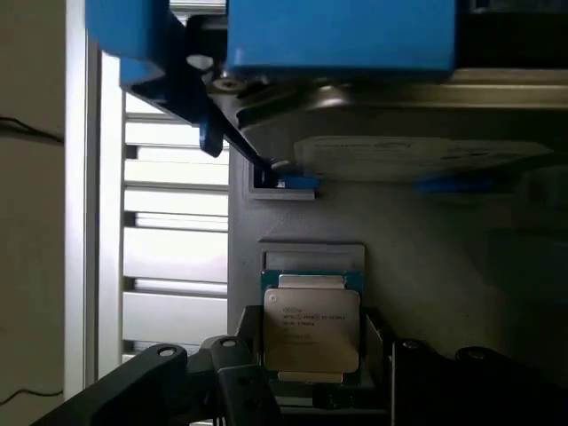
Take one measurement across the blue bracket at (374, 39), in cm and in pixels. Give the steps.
Real span ~ 2.4 cm
Opposite edges: (228, 39), (454, 39)
Span in pixels = 454 - 228 = 226 px
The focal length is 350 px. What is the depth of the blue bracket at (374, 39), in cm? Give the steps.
Distance = focal length * real span / span in pixels = 350 * 2.4 / 226 = 3.7 cm
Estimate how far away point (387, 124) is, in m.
0.058
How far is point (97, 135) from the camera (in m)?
0.204
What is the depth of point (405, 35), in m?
0.037
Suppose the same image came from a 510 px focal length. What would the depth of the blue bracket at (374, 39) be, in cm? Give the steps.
Distance = focal length * real span / span in pixels = 510 * 2.4 / 226 = 5.4 cm
